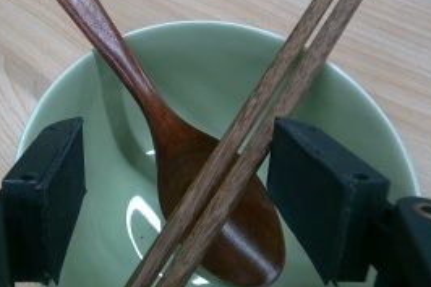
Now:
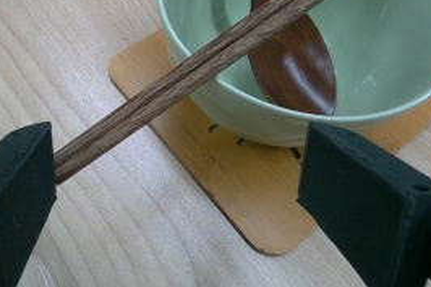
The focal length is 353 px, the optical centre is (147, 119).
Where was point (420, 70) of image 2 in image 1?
hidden
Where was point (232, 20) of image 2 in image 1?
[146, 146]
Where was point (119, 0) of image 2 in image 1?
[12, 131]
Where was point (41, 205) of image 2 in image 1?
on the gripper
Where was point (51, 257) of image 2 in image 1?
out of view
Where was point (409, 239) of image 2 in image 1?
on the gripper
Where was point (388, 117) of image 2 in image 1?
out of view
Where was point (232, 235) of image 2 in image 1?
out of view
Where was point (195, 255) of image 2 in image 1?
out of view
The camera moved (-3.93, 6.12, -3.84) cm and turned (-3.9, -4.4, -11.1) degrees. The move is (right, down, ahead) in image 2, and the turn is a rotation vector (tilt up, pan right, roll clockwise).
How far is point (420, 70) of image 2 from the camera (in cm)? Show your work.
In image 1: hidden, so can't triangulate
Depth by eye ≈ 14.0 cm
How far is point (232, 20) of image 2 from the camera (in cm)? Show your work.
In image 1: (146, 146)
Lens distortion: small
With the camera's turn undone = (146, 146) rotated by (3.9, 4.4, 11.1) degrees = (170, 124)
Shift in y = 124 - 20 = 104 px
Pixels from centre = 124 - 119 = 5 px
Depth = (focal length × move down - pixels from centre × move ahead) / shift = (353 × 6.12 - 5 × (-3.84)) / 104 = (2160.36 - (-19.2)) / 104 = 2179.56 / 104 = 21.0 cm
